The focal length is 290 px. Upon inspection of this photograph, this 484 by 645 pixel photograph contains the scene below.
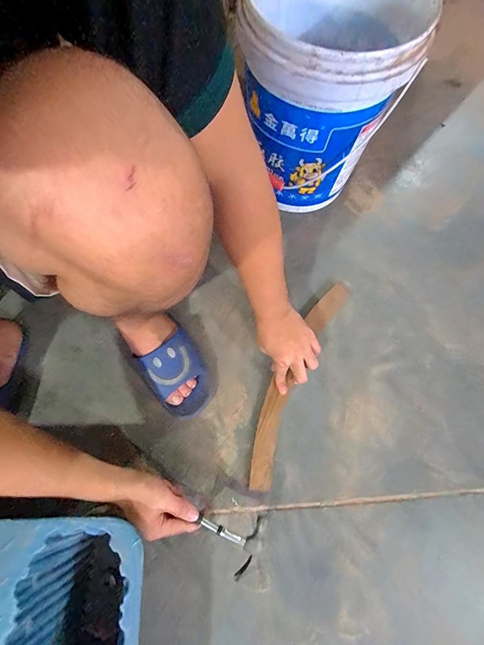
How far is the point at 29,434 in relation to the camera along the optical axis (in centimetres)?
37.3

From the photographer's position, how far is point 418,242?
715 millimetres

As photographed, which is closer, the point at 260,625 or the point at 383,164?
the point at 260,625

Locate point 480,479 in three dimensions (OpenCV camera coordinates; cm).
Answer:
(46.0, 30.1, 56.1)

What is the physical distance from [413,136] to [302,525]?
920 mm

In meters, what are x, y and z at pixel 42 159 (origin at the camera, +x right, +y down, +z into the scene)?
(-0.090, -0.073, 0.131)

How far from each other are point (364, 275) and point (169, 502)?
0.599m

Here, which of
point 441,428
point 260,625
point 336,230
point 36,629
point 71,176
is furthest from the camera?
point 336,230

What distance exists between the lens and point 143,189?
0.150 meters

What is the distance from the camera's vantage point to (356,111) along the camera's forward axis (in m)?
0.464

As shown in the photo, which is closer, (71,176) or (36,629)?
(71,176)

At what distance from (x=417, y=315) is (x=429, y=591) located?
0.516m

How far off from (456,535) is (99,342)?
2.556 ft

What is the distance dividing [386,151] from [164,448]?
92.7 centimetres

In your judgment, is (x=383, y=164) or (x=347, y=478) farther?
(x=383, y=164)

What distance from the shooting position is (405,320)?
654mm

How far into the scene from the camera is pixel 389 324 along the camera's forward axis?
2.139 feet

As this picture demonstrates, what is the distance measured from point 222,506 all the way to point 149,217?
539mm

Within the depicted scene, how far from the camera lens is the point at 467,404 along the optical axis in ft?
1.993

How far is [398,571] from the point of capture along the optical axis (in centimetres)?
52.2

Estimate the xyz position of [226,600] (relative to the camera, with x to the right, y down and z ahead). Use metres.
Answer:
(-0.025, 0.469, 0.492)

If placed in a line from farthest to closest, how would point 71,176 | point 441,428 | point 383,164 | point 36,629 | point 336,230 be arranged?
point 383,164
point 336,230
point 441,428
point 36,629
point 71,176

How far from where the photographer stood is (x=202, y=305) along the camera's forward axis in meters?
0.635
